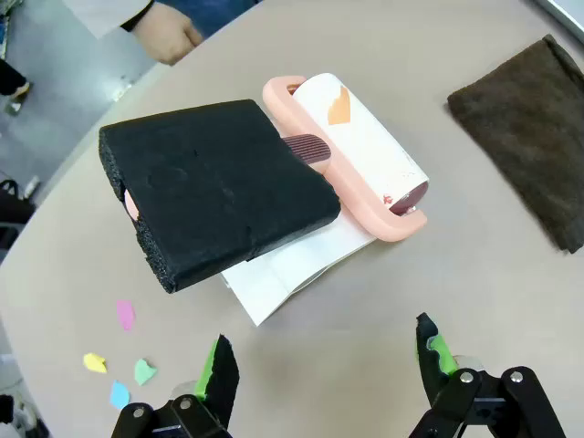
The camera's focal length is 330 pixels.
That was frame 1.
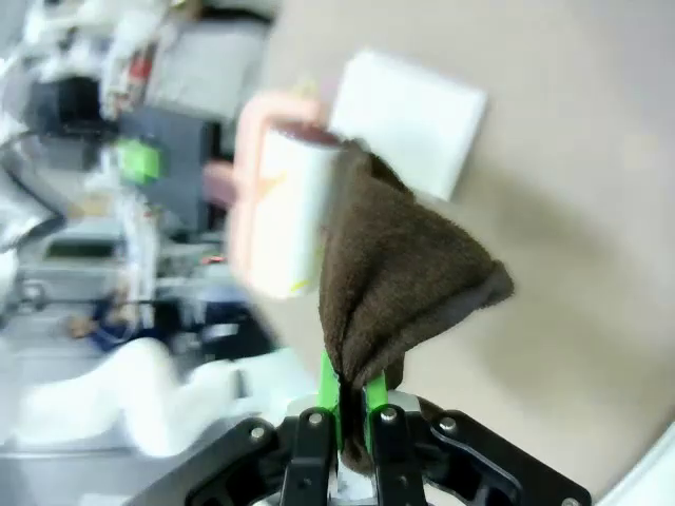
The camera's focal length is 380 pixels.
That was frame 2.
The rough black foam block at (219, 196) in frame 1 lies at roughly 5 inches from the camera.
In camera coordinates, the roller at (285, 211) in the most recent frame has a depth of 8 inches.
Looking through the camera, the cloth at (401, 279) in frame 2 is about 5 inches away.
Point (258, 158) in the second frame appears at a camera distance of 8 inches.
